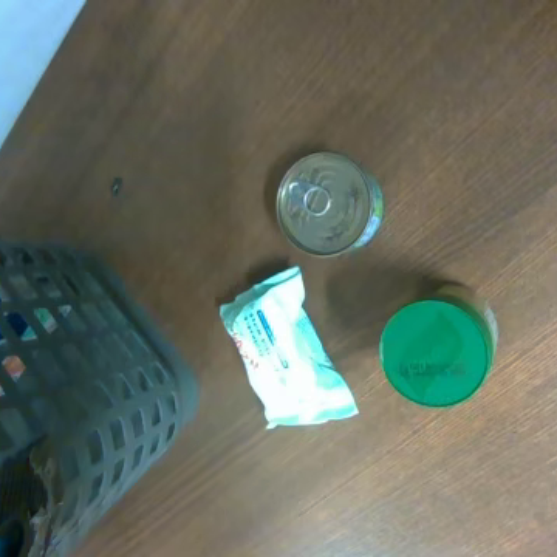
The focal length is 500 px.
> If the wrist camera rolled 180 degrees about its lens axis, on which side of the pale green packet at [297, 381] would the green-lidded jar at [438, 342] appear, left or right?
left
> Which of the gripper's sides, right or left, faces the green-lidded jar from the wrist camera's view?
right
